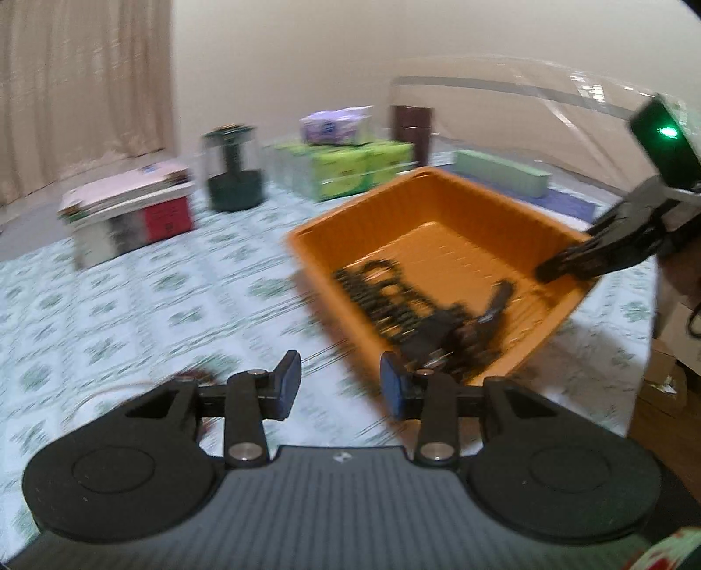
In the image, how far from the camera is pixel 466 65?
50.30 inches

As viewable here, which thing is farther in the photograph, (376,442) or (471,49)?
(471,49)

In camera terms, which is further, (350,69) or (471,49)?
(350,69)

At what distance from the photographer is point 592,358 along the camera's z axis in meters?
0.24

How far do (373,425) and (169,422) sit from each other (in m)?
0.17

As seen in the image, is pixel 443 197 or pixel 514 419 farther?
pixel 443 197

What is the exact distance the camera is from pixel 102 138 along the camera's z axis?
56.20 inches

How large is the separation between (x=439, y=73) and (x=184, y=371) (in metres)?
1.76

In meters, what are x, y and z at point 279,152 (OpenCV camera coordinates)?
(-0.136, -0.276, 0.671)

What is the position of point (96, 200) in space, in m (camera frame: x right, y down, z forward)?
(-0.377, -0.120, 0.387)

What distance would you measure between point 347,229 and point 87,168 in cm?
195.8

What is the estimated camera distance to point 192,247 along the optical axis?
0.45 meters

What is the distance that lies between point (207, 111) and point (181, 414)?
1.42 meters

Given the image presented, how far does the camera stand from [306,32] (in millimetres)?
1227

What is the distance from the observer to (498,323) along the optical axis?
0.22 m

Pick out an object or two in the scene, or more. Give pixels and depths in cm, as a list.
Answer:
- beads [373, 294]: 31.9 cm
- tray [443, 206]: 37.0 cm

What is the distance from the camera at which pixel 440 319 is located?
232 millimetres

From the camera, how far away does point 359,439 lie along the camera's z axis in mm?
197
